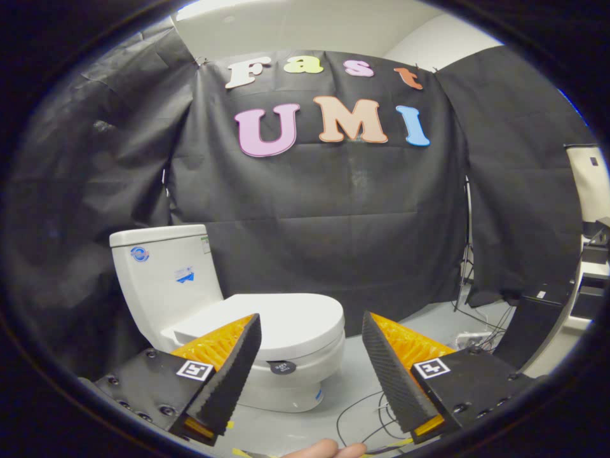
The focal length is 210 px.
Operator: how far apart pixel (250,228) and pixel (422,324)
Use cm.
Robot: 102.5 cm.
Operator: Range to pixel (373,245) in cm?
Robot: 88.7 cm.
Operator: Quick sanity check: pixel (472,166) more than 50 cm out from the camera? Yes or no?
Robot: Yes.
